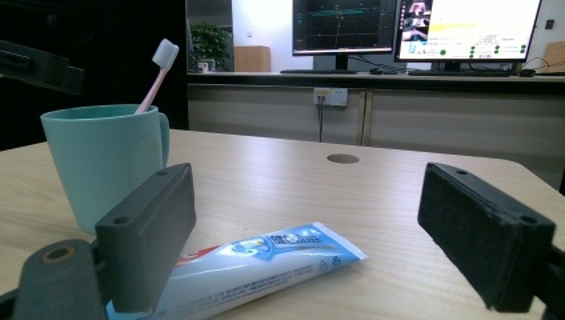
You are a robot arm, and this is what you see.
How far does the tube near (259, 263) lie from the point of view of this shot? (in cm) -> 17.3 centimeters
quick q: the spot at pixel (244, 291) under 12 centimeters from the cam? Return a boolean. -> false
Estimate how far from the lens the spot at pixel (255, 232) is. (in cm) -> 24.8 centimeters
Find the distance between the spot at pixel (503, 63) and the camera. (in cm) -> 145.1 centimeters
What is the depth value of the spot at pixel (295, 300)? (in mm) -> 176 millimeters
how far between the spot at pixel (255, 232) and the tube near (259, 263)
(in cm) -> 7.6 centimeters
